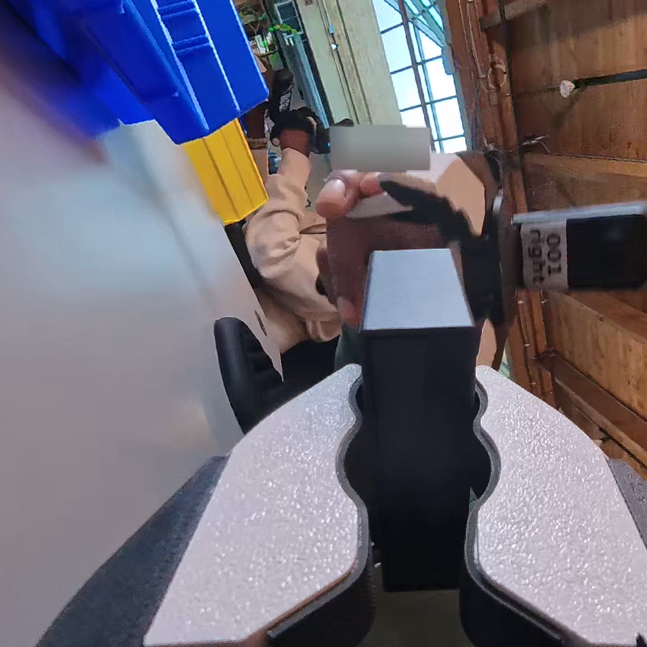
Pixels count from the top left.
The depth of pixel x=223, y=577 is 3 inches.
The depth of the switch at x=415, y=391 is 4 inches.
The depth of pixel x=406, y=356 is 4 inches.
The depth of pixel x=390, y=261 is 5 inches.
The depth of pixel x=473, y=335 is 4 inches.
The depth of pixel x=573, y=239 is 11 inches.
